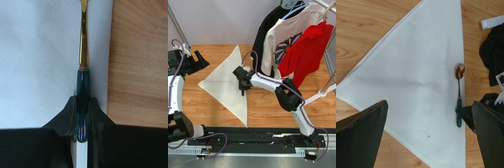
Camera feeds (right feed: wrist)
Input: Give the depth of the cloth at x=419, y=70 relative to the camera. Measure in centimetres. Answer in JSON.
Output: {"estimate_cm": 39.4}
Input: camera to the point at x=434, y=122 distance pls
Measure in centimetres. Answer in JSON.
Output: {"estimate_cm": 41.1}
Input: distance from camera to the slim spoon at x=459, y=94? Measure in centimetres. Answer in JSON.
Output: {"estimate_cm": 44.5}
Input: What's the range from the camera to the point at x=403, y=112? Measure in centimetres. Answer in JSON.
Output: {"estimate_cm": 37.6}
Input: how far is it the cloth at x=419, y=70 to the slim spoon at x=459, y=94
Measure in centimetres. Answer in JSON.
Output: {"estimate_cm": 14.5}
Input: Give me the direct distance from the point at x=495, y=41 to the point at x=390, y=16. Measure in centimetres. Answer in JSON.
Output: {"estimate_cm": 32.1}
